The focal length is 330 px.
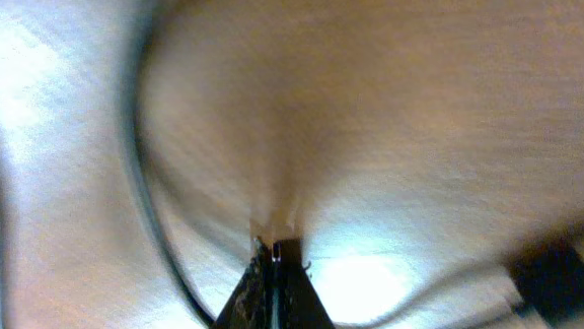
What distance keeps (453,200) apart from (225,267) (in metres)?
0.066

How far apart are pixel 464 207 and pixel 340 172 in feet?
0.109

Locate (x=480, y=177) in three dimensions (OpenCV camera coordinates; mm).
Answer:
(45, 3, 80)

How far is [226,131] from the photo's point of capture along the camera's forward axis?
78mm

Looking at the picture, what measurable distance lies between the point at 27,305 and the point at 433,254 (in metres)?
0.138

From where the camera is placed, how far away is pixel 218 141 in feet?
0.260

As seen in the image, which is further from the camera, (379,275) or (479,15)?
(379,275)

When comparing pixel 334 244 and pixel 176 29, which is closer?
pixel 176 29

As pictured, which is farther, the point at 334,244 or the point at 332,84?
the point at 334,244

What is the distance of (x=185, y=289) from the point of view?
0.104 m

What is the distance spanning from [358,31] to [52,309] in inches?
5.36

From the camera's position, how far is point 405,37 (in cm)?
6.6

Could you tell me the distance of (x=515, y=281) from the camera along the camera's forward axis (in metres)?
0.095

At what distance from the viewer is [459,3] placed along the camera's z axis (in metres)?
0.062

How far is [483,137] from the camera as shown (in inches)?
2.94

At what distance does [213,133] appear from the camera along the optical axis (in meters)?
0.078

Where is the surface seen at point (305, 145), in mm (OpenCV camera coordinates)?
(3, -4, 78)
